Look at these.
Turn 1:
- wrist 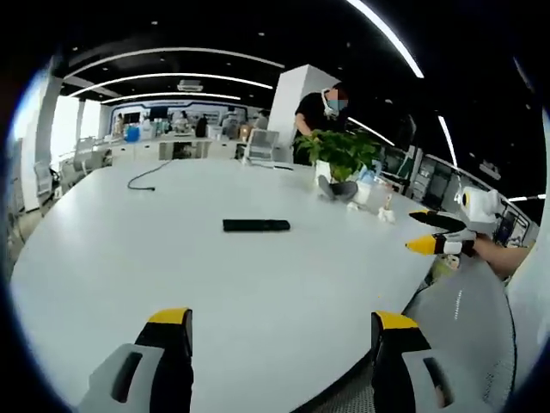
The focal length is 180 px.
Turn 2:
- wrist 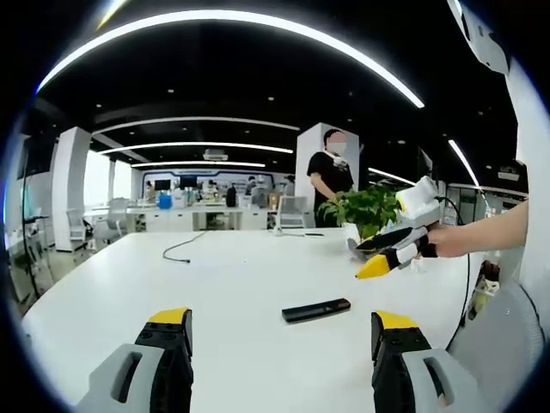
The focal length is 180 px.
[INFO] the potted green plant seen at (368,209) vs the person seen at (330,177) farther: The person.
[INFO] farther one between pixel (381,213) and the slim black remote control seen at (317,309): Pixel (381,213).
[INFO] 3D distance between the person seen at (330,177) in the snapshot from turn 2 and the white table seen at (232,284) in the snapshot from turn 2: 60 in.
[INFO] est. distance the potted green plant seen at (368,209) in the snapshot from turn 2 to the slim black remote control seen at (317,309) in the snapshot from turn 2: 20 in.
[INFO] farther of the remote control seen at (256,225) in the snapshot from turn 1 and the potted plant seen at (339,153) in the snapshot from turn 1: The potted plant.
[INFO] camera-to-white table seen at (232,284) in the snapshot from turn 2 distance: 18 in.
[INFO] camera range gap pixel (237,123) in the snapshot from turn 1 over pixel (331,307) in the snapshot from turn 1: 103 in.
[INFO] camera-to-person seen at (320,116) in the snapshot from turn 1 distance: 54 in.
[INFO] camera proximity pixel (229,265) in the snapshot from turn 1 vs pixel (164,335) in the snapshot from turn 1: Pixel (164,335) in the snapshot from turn 1.
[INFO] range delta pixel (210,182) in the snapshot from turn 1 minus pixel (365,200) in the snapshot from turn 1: -4 in.
